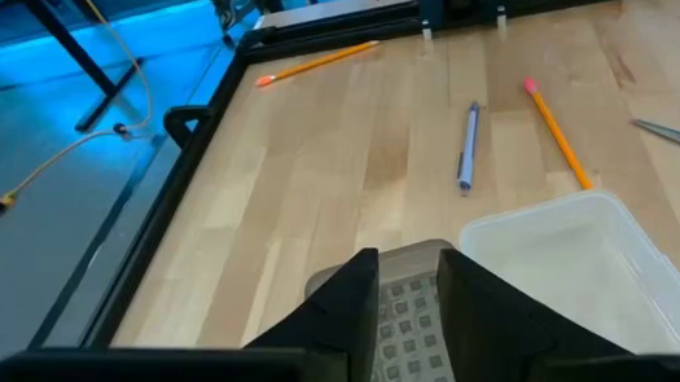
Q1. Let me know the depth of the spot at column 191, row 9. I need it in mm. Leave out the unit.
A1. 3714

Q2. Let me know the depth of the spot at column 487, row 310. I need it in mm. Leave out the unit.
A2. 69

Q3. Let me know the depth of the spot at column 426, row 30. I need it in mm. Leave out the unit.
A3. 618

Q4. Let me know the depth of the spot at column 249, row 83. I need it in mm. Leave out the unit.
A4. 708

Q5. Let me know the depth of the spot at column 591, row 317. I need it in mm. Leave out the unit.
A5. 301

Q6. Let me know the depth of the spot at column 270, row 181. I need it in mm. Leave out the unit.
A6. 523

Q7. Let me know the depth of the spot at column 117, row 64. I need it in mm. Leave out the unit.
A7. 3467

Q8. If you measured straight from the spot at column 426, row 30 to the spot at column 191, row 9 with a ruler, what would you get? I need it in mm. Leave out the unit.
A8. 3645

